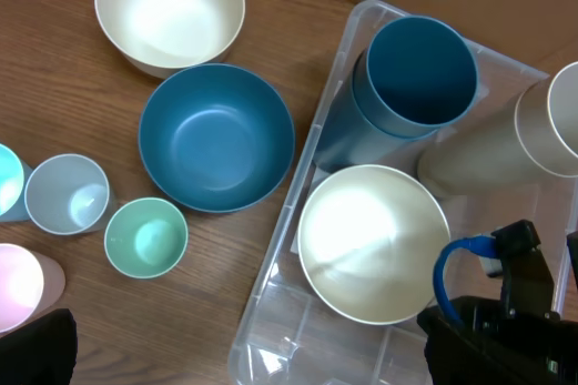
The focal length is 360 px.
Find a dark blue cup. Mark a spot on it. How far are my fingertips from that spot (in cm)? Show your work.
Where the fingertips would meet: at (251, 328), depth ≈ 9.5 cm
Dark blue cup: at (415, 72), depth ≈ 31.5 cm
Ahead = object depth − fingertip depth = 31.5 − 9.5 = 22.0 cm
Right of the fingertips ≈ 14.2 cm
Down from the fingertips ≈ -14.6 cm
Total distance = √(ahead² + right² + down²) = √(22.0² + 14.2² + (-14.6)²) = 30.0 cm
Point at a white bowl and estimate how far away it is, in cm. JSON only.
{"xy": [171, 34], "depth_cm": 46.9}
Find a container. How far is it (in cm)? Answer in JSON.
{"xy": [306, 355], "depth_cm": 42.2}
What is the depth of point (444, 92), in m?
0.302
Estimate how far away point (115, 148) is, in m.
0.434
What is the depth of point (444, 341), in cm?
8.8
